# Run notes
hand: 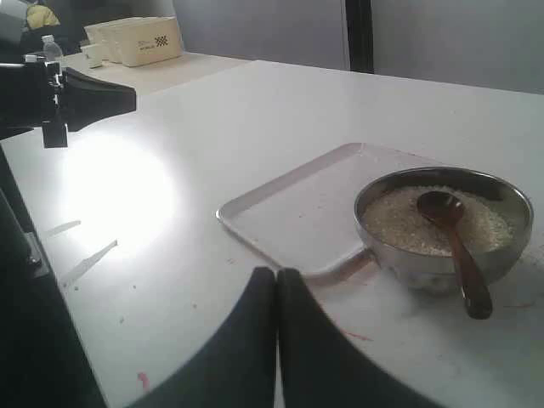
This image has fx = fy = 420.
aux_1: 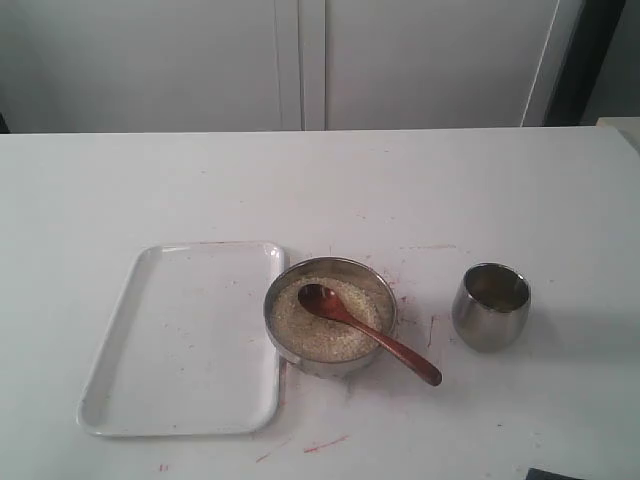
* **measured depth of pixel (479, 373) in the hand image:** 12 in
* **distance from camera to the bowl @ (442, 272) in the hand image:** 12 in
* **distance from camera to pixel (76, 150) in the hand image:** 31 in
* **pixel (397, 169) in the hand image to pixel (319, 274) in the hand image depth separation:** 6 in
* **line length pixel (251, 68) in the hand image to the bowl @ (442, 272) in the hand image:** 37 in
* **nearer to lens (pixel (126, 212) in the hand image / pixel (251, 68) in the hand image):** Pixel (126, 212) in the hand image
